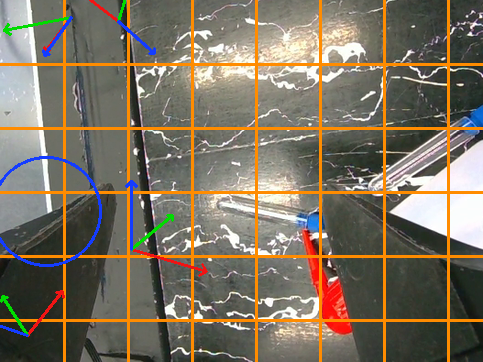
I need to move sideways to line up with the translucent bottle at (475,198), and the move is 13.7 cm to the right.
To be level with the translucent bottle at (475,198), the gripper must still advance 1.9 cm.
